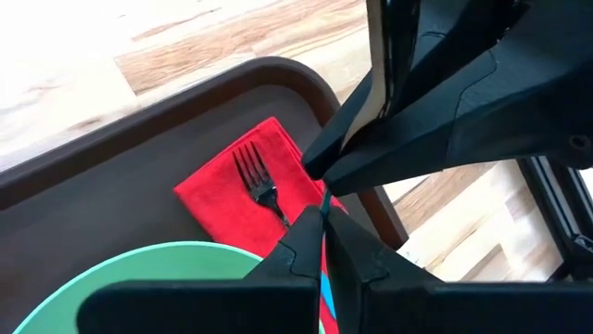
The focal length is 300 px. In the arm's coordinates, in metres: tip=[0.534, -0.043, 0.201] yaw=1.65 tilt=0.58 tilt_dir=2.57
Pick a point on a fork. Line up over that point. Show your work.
Fork: at (258, 182)
Spot straight below the gripper: (237, 209)
Offset right in the picture ≈ 0.018 m
Offset up in the picture ≈ 0.026 m
Picture right, in the arm's axes = (cos(yaw), sin(yaw)) = (cos(1.65), sin(1.65)) = (-0.079, 0.997)
Picture up, in the arm's axes = (-sin(yaw), cos(yaw)) = (-0.997, -0.079)
Move = offset right × picture right + offset up × picture up = 0.018 × (-0.079, 0.997) + 0.026 × (-0.997, -0.079) = (-0.027, 0.016) m
New position = tip + move = (0.534, -0.043) + (-0.027, 0.016) = (0.507, -0.027) m
Length of the move = √((-0.027)² + 0.016²) = 0.031 m
Already lined up (within 0.02 m)? 0.031 ≥ 0.02, so no
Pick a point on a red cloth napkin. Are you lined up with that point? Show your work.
Red cloth napkin: at (242, 224)
Spot straight below the gripper: (237, 209)
Offset right in the picture ≈ 0.005 m
Offset up in the picture ≈ -0.013 m
Picture right, in the arm's axes = (cos(yaw), sin(yaw)) = (cos(1.65), sin(1.65)) = (-0.079, 0.997)
Picture up, in the arm's axes = (-sin(yaw), cos(yaw)) = (-0.997, -0.079)
Move = offset right × picture right + offset up × picture up = 0.005 × (-0.079, 0.997) + (-0.013) × (-0.997, -0.079) = (0.013, 0.006) m
New position = tip + move = (0.534, -0.043) + (0.013, 0.006) = (0.547, -0.037) m
Length of the move = √(0.013² + 0.006²) = 0.014 m
Lined up (within 0.02 m)? 0.014 < 0.02, so yes
